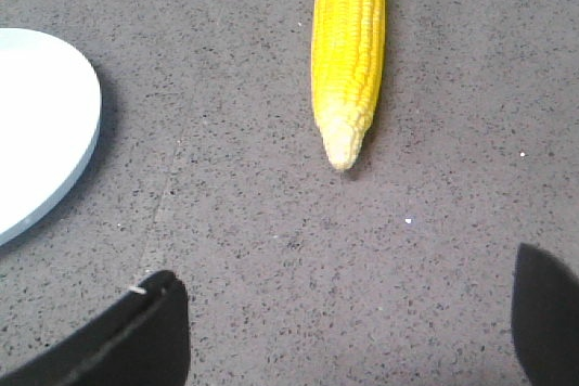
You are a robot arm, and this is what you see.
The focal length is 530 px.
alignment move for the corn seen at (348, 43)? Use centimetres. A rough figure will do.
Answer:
0 centimeters to the left / 2 centimeters up.
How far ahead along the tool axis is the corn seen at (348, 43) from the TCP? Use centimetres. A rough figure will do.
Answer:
24 centimeters.
